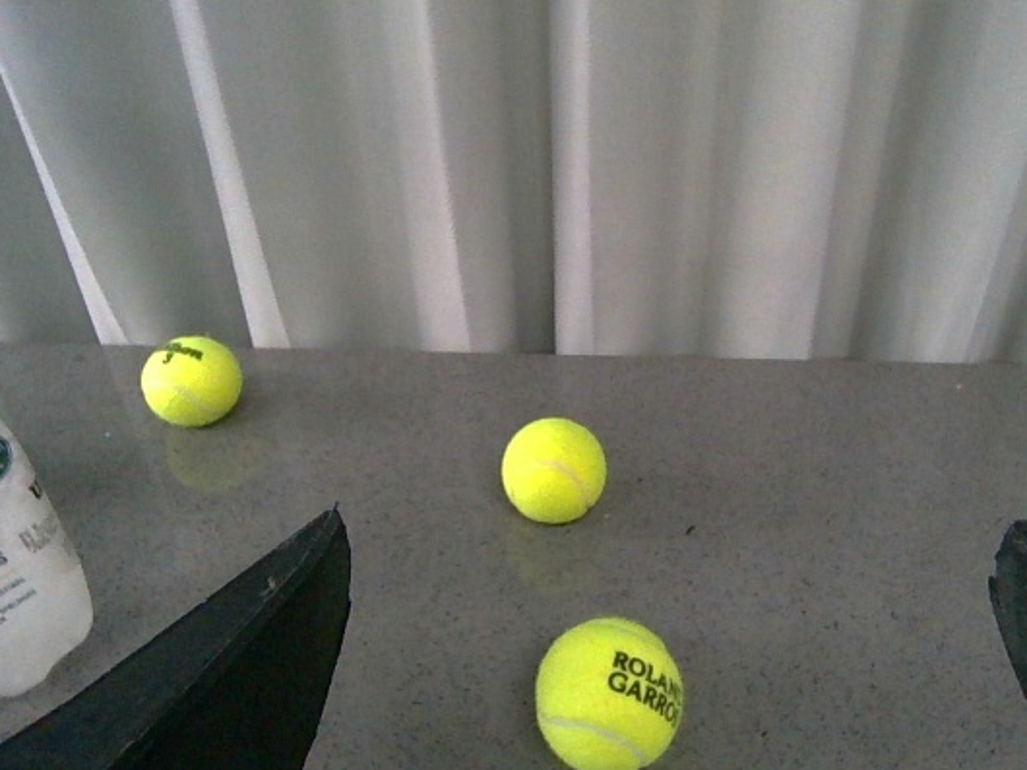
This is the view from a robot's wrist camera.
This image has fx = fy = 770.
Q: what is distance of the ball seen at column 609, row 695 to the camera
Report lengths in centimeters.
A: I'd say 33.1 centimeters.
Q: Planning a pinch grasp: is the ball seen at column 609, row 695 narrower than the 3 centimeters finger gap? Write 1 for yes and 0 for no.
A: 0
